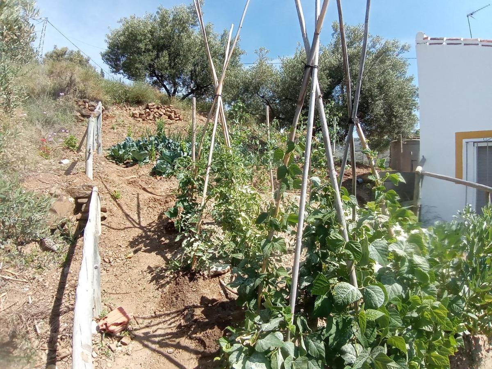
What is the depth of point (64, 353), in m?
2.135
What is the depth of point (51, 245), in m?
3.195
